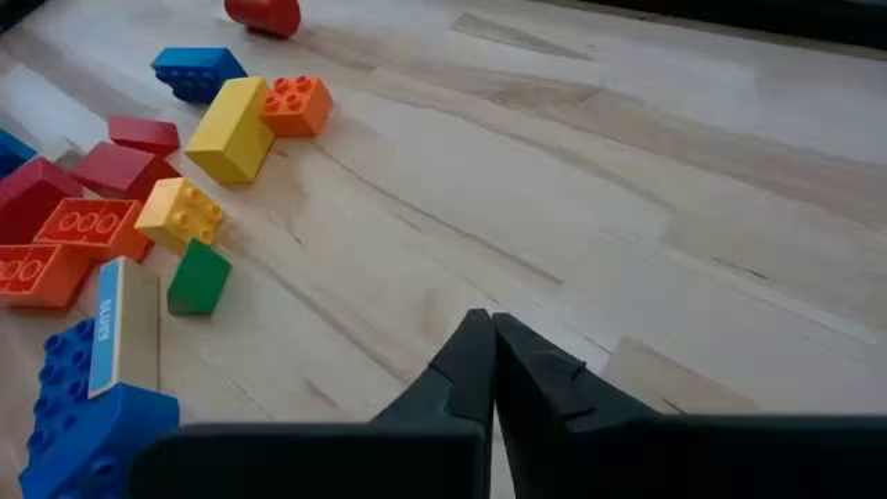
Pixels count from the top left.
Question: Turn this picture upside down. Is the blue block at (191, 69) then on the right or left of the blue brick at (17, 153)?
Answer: left

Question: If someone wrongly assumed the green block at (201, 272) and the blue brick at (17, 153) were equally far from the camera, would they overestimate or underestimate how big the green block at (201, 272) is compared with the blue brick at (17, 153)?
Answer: overestimate

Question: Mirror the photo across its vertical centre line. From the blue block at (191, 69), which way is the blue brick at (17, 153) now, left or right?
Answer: right

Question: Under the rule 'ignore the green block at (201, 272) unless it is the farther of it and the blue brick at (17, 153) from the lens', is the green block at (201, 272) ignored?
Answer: yes

